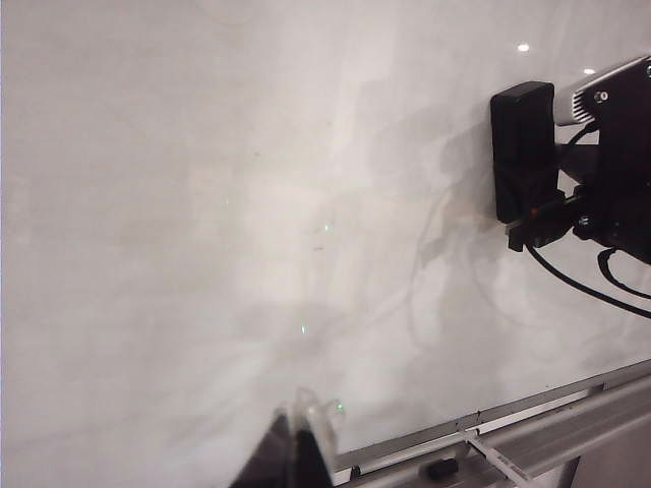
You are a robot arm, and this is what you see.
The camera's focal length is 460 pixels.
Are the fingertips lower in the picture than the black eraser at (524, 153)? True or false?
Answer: True.
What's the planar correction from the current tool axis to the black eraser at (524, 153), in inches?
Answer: Move 6.5 inches right and 2.8 inches up.
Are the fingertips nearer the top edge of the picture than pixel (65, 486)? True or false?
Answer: True.
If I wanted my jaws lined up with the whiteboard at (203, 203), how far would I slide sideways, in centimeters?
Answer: About 6.8 centimeters left, I think.
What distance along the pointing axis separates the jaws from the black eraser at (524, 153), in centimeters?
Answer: Around 22.0 centimeters forward.
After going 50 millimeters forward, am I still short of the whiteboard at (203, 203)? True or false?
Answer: True.
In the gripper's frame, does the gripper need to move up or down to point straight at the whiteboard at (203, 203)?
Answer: Move up.
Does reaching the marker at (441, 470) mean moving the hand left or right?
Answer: For the marker at (441, 470), it's right.
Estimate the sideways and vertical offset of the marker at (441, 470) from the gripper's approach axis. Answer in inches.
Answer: Move the gripper 5.0 inches right and 10.4 inches down.
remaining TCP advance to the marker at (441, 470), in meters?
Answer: 0.183 meters in the pointing direction.
